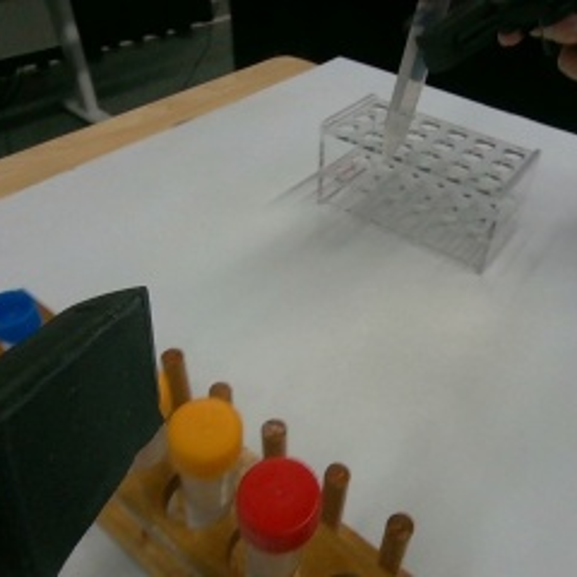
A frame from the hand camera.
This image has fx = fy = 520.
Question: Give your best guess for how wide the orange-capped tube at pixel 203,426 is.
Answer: Something like 1.8 cm.

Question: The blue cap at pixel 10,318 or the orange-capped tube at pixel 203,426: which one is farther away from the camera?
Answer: The blue cap is more distant.

